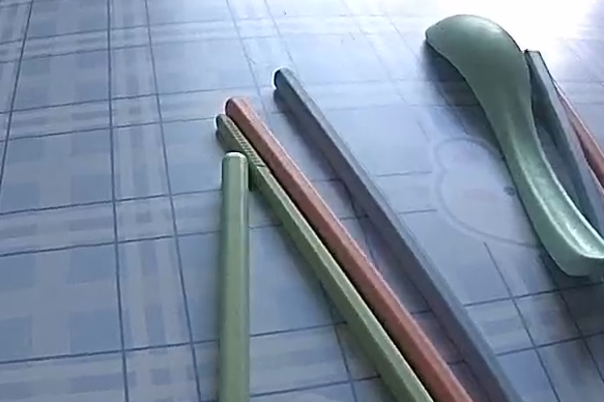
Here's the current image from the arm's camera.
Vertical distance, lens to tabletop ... 12.6 centimeters.
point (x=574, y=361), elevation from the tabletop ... 0.0 centimeters.
